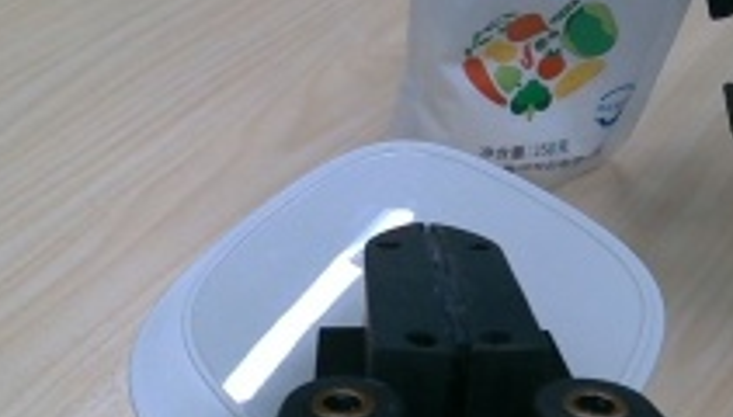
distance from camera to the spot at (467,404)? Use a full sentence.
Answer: The spot at (467,404) sits 83 mm from the camera.
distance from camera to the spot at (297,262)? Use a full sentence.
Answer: The spot at (297,262) sits 149 mm from the camera.
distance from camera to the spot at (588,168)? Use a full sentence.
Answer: The spot at (588,168) sits 315 mm from the camera.
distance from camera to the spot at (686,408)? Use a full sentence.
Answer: The spot at (686,408) sits 245 mm from the camera.
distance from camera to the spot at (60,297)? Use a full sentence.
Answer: The spot at (60,297) sits 270 mm from the camera.
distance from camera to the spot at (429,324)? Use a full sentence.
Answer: The spot at (429,324) sits 91 mm from the camera.
